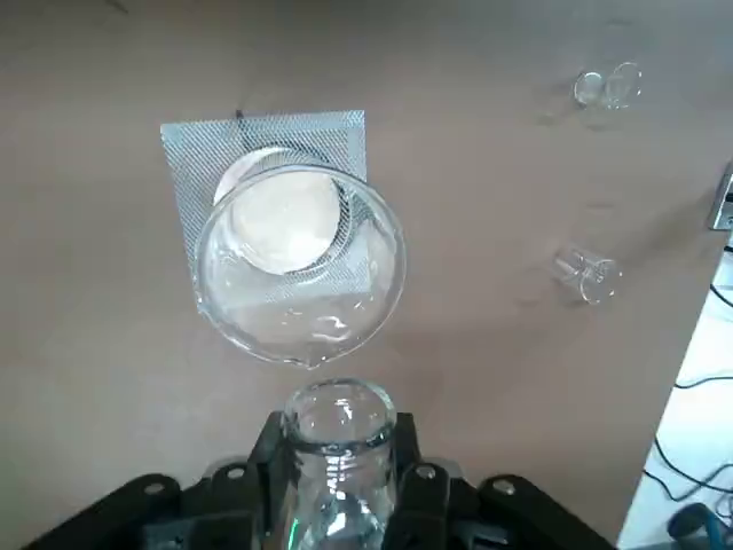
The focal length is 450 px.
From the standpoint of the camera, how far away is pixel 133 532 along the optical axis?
92 mm

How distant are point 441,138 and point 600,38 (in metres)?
0.186

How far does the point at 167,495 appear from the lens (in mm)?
100

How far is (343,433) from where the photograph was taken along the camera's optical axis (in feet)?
0.452

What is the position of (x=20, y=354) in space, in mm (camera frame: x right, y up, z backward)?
(-335, -75, -423)

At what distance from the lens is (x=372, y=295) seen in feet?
0.752

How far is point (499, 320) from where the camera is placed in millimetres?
530

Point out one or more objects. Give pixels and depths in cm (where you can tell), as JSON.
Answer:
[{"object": "beaker", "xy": [300, 344]}, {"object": "conical flask", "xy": [341, 504], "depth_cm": 13.5}]

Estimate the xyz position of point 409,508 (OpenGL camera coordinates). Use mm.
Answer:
(9, -48, -91)

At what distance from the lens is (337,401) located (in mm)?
151

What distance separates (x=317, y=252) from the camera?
0.310 m

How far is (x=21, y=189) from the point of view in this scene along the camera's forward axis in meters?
0.374

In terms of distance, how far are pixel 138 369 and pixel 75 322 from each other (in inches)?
2.95

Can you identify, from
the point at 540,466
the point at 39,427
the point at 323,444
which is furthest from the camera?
the point at 540,466

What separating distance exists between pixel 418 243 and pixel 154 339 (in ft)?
0.948

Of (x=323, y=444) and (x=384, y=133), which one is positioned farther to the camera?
(x=384, y=133)

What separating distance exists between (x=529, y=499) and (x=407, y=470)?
29 mm

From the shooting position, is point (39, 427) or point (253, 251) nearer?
point (253, 251)
